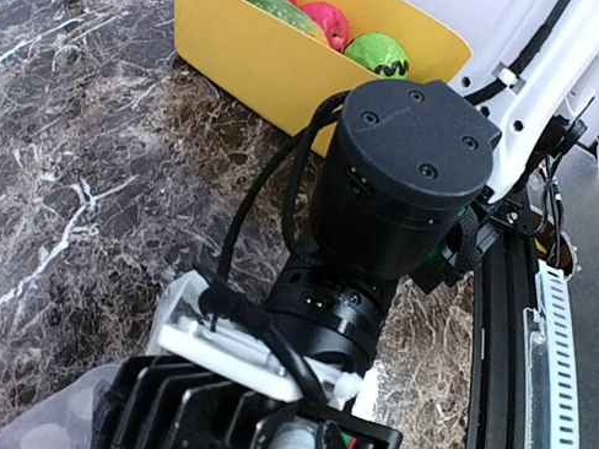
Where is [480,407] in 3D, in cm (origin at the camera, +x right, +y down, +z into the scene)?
(14.1, 14.4, 28.8)

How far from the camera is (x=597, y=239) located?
46.1 centimetres

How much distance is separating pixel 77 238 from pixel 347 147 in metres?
0.24

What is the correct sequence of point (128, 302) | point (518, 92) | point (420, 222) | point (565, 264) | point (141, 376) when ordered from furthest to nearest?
point (565, 264), point (128, 302), point (518, 92), point (420, 222), point (141, 376)

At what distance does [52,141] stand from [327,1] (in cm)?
35.9

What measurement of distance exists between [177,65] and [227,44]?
0.320 feet

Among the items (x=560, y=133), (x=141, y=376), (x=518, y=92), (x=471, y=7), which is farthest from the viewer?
(x=471, y=7)

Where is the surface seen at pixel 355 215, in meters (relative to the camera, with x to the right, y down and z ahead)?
(0.019, -0.003, 0.142)

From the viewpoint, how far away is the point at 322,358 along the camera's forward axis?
0.516 feet

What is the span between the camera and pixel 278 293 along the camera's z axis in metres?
0.18

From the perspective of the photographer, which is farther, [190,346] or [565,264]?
[565,264]

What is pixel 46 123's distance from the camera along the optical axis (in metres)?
0.34

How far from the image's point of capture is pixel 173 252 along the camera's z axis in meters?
0.30

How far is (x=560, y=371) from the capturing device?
0.32 metres

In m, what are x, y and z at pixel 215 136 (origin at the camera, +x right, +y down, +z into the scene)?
(-0.079, -0.082, 0.383)

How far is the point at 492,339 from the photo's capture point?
0.33 m

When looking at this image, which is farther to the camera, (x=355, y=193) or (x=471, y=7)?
(x=471, y=7)

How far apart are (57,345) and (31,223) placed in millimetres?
101

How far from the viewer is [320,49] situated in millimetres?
306

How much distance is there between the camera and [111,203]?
30.9 centimetres

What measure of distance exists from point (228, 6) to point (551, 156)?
1.206 feet

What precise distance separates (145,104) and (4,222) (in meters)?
0.18
